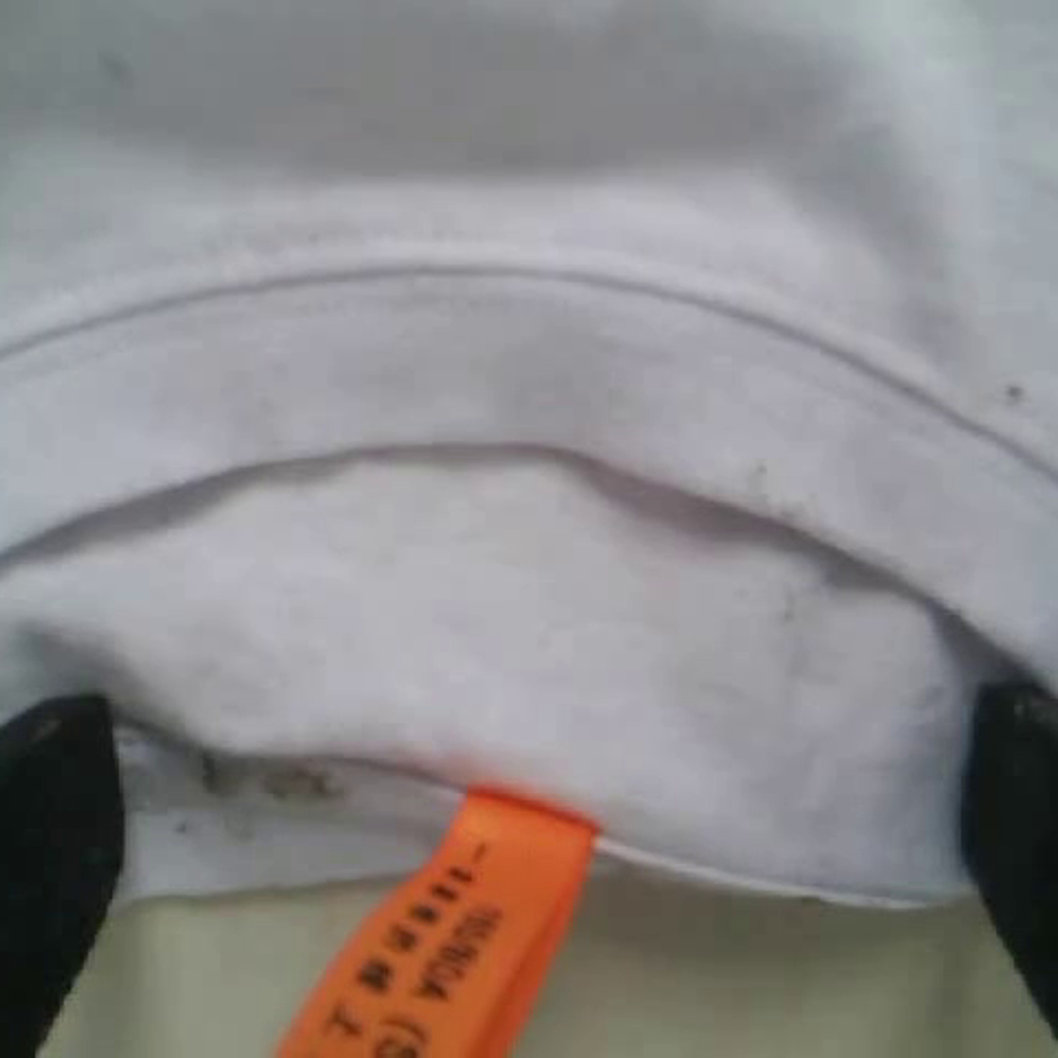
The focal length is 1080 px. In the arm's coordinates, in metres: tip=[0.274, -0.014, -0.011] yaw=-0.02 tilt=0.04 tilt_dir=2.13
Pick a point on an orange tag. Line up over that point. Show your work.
Orange tag: at (439, 937)
Spot straight below the gripper: (549, 769)
Gap right in the image ≈ -0.009 m
Gap up in the image ≈ 0.001 m
Image right, in the arm's axes = (cos(yaw), sin(yaw)) = (cos(-0.02), sin(-0.02)) = (1.000, -0.020)
Image up, in the arm's axes = (-sin(yaw), cos(yaw)) = (0.020, 1.000)
Move = gap right × image right + gap up × image up = -0.009 × (1.000, -0.020) + 0.001 × (0.020, 1.000) = (-0.009, 0.001) m
New position = tip + move = (0.274, -0.014) + (-0.009, 0.001) = (0.265, -0.013) m
Length of the move = √((-0.009)² + 0.001²) = 0.009 m
Lined up already (within 0.02 m)? 0.009 < 0.02, so yes
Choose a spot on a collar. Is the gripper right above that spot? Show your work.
Collar: at (497, 355)
Spot straight below the gripper: (549, 769)
Gap right in the image ≈ -0.006 m
Gap up in the image ≈ 0.045 m
Image right, in the arm's axes = (cos(yaw), sin(yaw)) = (cos(-0.02), sin(-0.02)) = (1.000, -0.020)
Image up, in the arm's axes = (-sin(yaw), cos(yaw)) = (0.020, 1.000)
Move = gap right × image right + gap up × image up = -0.006 × (1.000, -0.020) + 0.045 × (0.020, 1.000) = (-0.005, 0.045) m
New position = tip + move = (0.274, -0.014) + (-0.005, 0.045) = (0.269, 0.031) m
Length of the move = √((-0.005)² + 0.045²) = 0.045 m
Lined up (within 0.02 m)? 0.045 ≥ 0.02, so no
